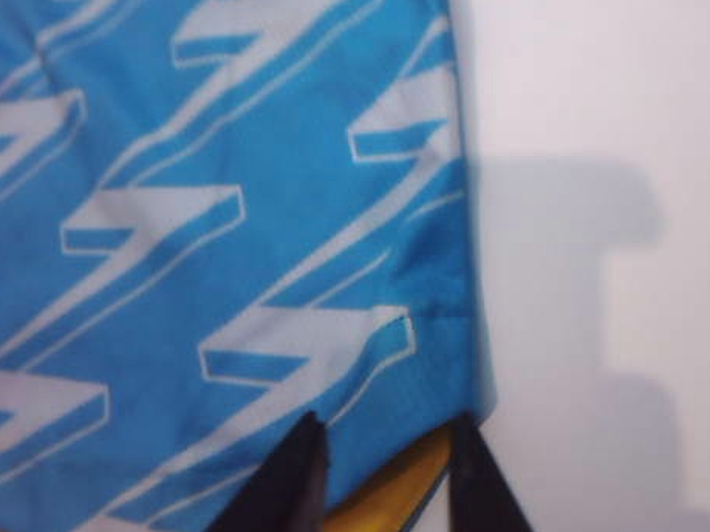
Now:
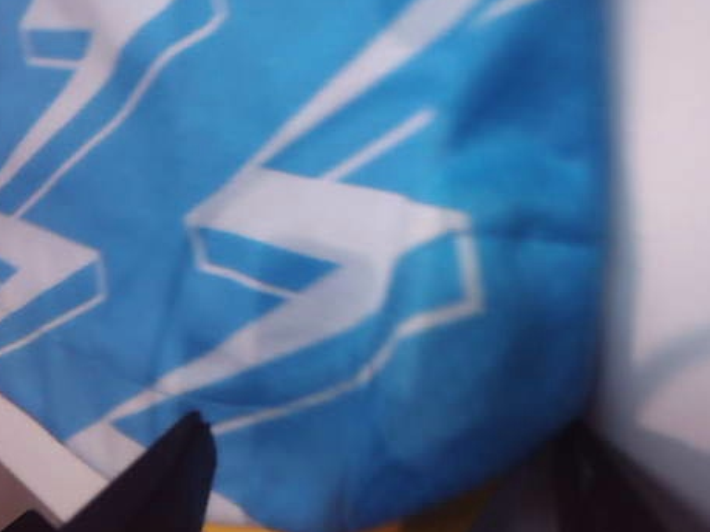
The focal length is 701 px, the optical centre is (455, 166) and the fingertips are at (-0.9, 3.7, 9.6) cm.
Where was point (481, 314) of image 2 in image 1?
[417, 353]
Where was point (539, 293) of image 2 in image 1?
[443, 341]
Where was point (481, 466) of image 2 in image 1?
[416, 429]
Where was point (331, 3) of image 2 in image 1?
[318, 209]
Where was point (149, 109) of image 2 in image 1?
[174, 278]
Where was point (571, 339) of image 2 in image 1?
[459, 364]
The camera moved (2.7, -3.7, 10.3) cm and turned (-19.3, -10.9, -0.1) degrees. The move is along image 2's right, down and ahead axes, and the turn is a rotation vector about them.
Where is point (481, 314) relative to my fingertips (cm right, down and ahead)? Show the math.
Same point in image 1: (417, 353)
Lens distortion: small
With the camera's turn undone = (417, 353) rotated by (19.3, 10.9, 0.1) degrees = (551, 112)
Parallax in y = 112 - 314 = -202 px
Pixels from centre = 112 - 166 = -54 px
Depth = (focal length × move down - pixels from centre × move ahead) / parallax = (701 × (-3.7) - (-54) × 10.3) / (-202) = (-2593.7 - (-556.2)) / (-202) = -2037.5 / (-202) = 10.1 cm
Right of the camera = (x - centre x) × depth / focal length = (481 - 455) × 10.1 / 701 = 0.4 cm
Down from the camera = (y - centre y) × depth / focal length = (314 - 166) × 10.1 / 701 = 2.1 cm
Offset = (right, down, depth) - fingertips = (0.4, 2.1, 10.1) - (-0.9, 3.7, 9.6) = (1.3, -1.6, 0.5) cm
Would the fingertips close on that exact spot? maybe
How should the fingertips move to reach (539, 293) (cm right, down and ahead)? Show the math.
Same point in image 1: (443, 341)
Lens distortion: small
With the camera's turn undone = (443, 341) rotated by (19.3, 10.9, 0.1) degrees = (577, 101)
Parallax in y = 101 - 293 = -192 px
Pixels from centre = 101 - 166 = -65 px
Depth = (focal length × move down - pixels from centre × move ahead) / parallax = (701 × (-3.7) - (-65) × 10.3) / (-192) = (-2593.7 - (-669.5)) / (-192) = -1924.2 / (-192) = 10.0 cm
Right of the camera = (x - centre x) × depth / focal length = (539 - 455) × 10.0 / 701 = 1.2 cm
Down from the camera = (y - centre y) × depth / focal length = (293 - 166) × 10.0 / 701 = 1.8 cm
Offset = (right, down, depth) - fingertips = (1.2, 1.8, 10.0) - (-0.9, 3.7, 9.6) = (2.1, -1.9, 0.4) cm
Would the fingertips close on that exact spot? maybe
